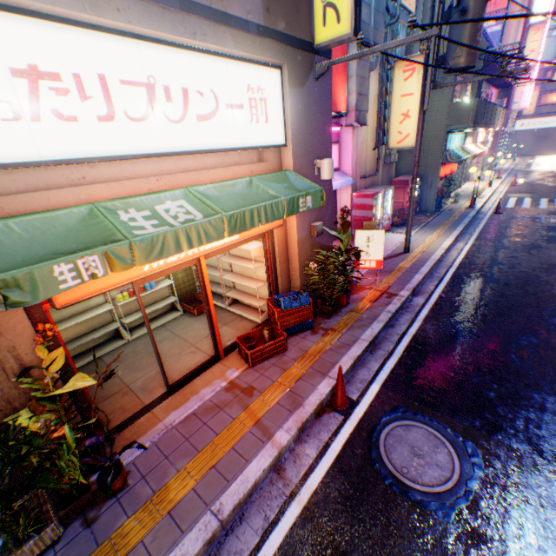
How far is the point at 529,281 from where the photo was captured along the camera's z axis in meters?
8.28

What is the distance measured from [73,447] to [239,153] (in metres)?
5.09

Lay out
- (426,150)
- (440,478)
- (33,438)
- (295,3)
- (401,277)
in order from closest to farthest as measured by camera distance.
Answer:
(33,438) → (440,478) → (295,3) → (401,277) → (426,150)

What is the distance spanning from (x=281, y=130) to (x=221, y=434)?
557cm

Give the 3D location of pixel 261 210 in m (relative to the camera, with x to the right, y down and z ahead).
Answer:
(-0.27, -1.06, 4.37)

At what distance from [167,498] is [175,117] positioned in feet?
16.7

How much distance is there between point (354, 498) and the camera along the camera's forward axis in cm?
360

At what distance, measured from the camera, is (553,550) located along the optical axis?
2998 millimetres

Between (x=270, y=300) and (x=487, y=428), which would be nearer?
(x=487, y=428)

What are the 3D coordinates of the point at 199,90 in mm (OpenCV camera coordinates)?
(-1152, -2744, 4074)

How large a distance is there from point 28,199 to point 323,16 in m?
5.89

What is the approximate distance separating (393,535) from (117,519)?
3.32 m

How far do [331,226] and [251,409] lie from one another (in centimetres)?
498

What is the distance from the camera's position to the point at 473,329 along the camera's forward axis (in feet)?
21.3

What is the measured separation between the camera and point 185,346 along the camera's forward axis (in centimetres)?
650

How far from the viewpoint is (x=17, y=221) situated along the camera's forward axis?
111 inches

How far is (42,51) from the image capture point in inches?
109

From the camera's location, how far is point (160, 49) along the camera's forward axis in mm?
3570

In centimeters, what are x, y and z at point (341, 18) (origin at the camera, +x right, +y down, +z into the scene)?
(117, -475, 509)

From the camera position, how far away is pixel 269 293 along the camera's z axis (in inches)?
270

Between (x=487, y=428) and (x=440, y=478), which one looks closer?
(x=440, y=478)

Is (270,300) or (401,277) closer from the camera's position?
(270,300)

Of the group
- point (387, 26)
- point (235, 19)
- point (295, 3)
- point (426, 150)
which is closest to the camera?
point (235, 19)
